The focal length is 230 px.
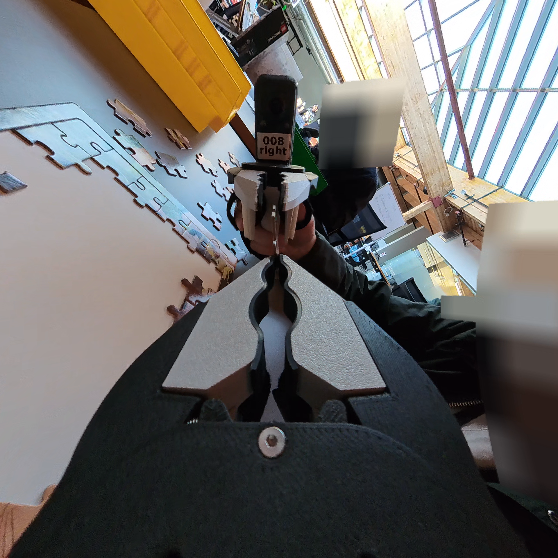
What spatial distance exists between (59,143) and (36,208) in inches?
2.83

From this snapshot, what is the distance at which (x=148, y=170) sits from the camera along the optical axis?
0.845ft

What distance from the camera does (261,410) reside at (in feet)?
0.736

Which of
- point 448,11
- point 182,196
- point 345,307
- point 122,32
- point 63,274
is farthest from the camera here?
point 448,11

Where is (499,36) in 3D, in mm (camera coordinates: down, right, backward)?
(-4857, 4414, -4688)

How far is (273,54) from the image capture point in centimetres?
119.1

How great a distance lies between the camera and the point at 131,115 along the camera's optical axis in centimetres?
27.4

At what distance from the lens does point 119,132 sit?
245 millimetres

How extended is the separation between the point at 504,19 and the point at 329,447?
26.420 ft

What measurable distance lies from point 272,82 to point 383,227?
4.668 ft

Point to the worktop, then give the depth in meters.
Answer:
(75, 286), 0.144 meters

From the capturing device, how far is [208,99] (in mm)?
378

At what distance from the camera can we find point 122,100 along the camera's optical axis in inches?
10.83

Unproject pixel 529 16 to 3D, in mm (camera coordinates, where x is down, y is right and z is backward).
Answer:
(-4736, 4516, -4223)

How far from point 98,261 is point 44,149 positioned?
0.092m

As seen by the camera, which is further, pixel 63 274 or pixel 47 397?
pixel 63 274

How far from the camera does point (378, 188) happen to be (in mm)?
3770

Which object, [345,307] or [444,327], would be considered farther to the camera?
[444,327]
